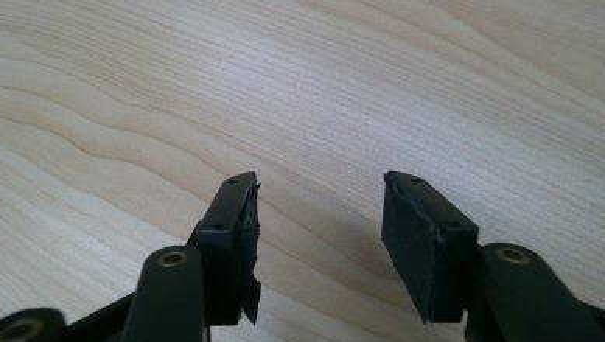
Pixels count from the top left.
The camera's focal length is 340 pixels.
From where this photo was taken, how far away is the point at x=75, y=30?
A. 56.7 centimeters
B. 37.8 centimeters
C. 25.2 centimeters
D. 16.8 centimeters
D.
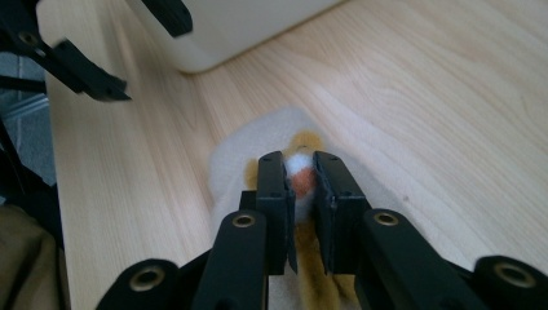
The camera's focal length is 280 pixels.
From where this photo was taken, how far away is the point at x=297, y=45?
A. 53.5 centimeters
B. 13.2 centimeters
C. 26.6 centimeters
C.
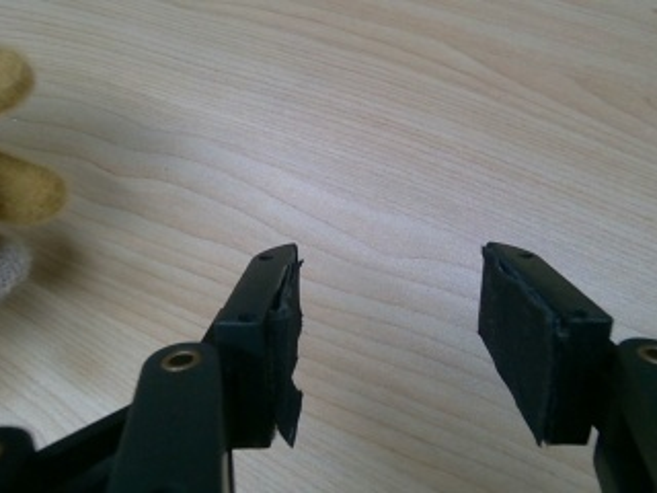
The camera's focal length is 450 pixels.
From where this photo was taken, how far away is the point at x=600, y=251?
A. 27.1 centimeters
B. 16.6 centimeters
B.
